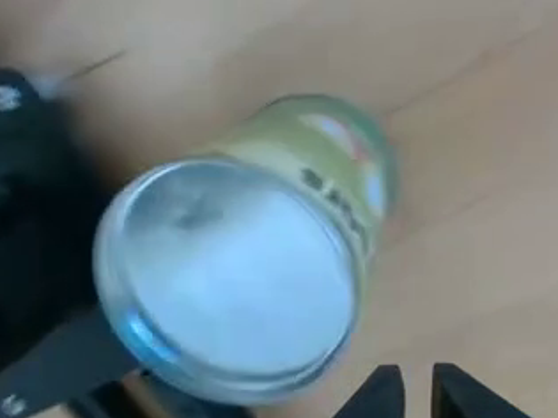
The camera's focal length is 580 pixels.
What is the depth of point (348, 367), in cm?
28.1
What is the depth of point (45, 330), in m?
0.235
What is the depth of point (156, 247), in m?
0.147
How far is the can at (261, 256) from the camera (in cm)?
14.9
